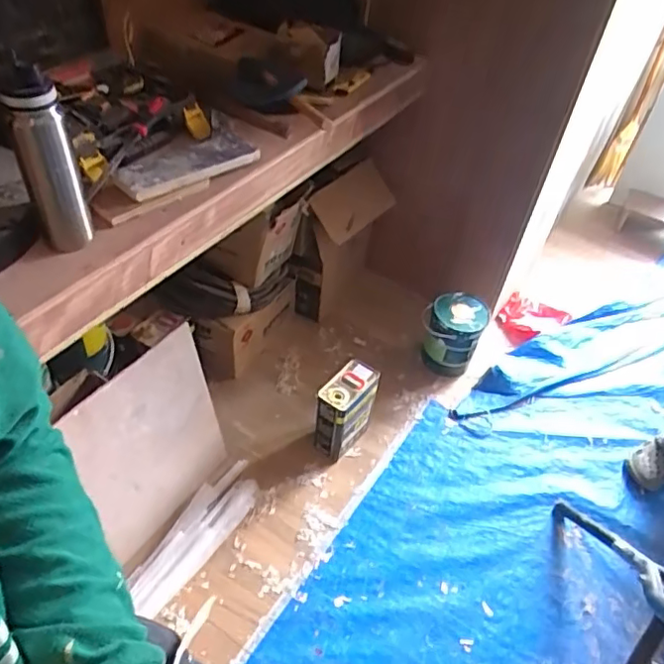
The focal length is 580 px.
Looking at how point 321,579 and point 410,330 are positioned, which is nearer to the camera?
point 321,579

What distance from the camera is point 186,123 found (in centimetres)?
114.3

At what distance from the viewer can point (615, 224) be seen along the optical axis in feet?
7.107

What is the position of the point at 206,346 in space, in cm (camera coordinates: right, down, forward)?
(-37.4, 4.3, 172.5)

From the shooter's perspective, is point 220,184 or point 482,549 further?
point 482,549

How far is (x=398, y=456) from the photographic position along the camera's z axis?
158.8 centimetres

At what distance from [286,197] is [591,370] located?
44.61 inches

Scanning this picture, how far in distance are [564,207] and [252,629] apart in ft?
6.173

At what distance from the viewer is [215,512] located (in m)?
1.388

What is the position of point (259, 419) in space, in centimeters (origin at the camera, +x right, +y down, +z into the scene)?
(-20.2, 24.3, 159.6)

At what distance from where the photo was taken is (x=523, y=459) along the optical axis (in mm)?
1627

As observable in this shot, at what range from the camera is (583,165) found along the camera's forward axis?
2.230m

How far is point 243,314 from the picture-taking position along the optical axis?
62.37 inches

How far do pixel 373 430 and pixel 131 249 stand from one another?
0.920m

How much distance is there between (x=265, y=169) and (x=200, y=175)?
121mm

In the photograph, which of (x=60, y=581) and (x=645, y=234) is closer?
(x=60, y=581)

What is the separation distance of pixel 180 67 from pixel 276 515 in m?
1.092

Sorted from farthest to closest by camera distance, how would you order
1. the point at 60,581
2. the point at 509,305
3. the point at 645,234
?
the point at 645,234, the point at 509,305, the point at 60,581

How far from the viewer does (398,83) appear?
1309mm

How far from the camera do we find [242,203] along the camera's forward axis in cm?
108.4

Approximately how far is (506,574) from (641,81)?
6.780ft

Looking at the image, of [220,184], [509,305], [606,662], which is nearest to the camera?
[220,184]

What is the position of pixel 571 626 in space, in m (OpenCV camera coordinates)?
(0.550, 0.678, 1.311)
